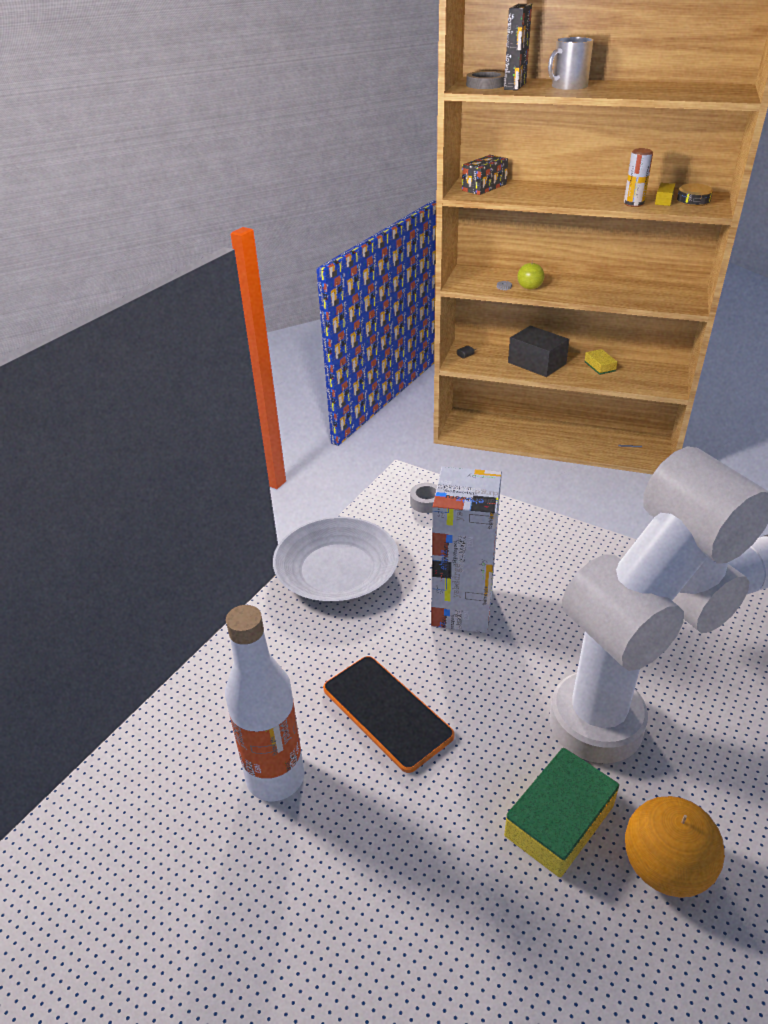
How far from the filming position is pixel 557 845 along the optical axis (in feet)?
2.297

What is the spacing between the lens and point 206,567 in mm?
1383

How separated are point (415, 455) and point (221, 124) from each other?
139.8cm

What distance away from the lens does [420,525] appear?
1.111 meters

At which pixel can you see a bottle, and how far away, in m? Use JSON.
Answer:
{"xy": [262, 710], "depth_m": 0.697}

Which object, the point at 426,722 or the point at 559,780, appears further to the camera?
the point at 426,722

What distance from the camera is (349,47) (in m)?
2.890

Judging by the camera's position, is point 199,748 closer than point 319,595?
Yes

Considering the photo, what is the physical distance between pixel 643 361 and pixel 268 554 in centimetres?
152.8

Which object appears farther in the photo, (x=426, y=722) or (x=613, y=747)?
(x=426, y=722)

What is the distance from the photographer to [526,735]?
83.5 cm

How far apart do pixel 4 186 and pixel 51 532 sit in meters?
2.066

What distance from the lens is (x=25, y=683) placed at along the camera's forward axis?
1106mm

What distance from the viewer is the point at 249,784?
2.561ft

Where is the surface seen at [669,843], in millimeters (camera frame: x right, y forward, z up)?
(240, 664, -279)

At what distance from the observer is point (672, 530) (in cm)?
69.2

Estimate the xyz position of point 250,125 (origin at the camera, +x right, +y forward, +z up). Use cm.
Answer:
(-48.6, 287.4, 140.8)

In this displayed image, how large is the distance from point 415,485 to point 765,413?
208.2cm
